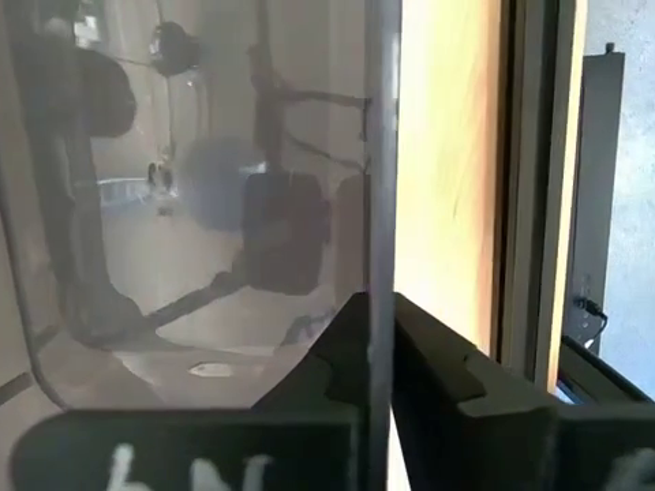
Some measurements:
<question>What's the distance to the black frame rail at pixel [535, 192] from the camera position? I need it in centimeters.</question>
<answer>Approx. 18.4 centimeters.</answer>
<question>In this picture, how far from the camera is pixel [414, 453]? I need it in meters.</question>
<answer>Approx. 0.074 meters.</answer>
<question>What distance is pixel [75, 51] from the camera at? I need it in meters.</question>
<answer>Approx. 0.167 meters.</answer>
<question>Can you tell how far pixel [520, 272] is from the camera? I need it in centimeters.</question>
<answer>Approx. 19.3 centimeters.</answer>
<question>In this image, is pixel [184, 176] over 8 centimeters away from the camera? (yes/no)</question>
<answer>Yes.</answer>
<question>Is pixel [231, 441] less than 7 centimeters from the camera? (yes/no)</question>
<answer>Yes.</answer>
